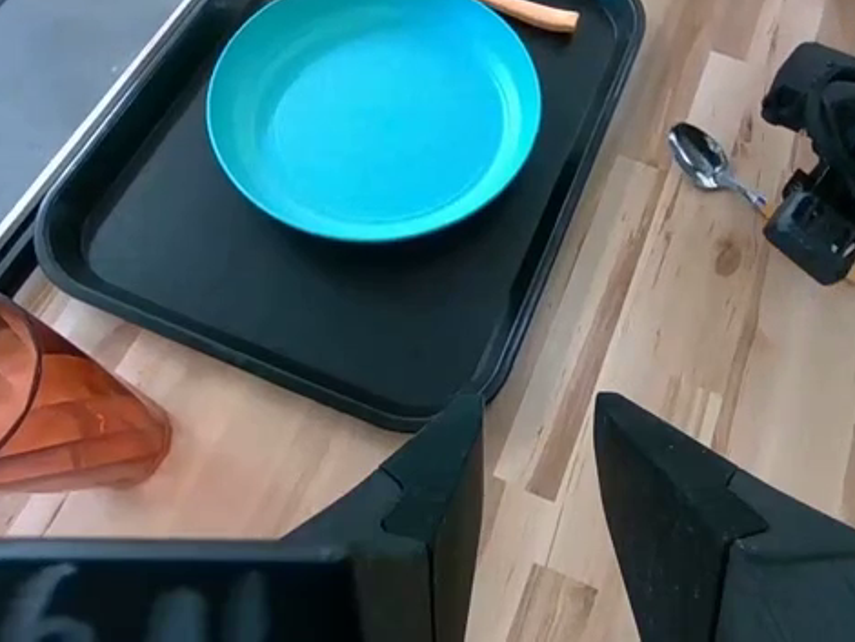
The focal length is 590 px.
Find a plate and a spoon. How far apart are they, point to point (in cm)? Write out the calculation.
Plate: pixel (373, 99), depth ≈ 48.7 cm
Spoon: pixel (697, 151), depth ≈ 48.1 cm
Offset across the image ≈ 27.0 cm
Depth offset = 48.7 - 48.1 = 0.6 cm
Straight-line distance = √(offset across the image² + depth offset²) = √(27.0² + 0.6²) = 27.0 cm
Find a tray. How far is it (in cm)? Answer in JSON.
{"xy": [382, 326], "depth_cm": 42.5}
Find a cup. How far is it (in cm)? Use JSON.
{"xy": [30, 422], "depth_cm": 24.3}
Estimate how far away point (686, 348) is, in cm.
43.6
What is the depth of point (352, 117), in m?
0.479
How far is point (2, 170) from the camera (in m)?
1.453
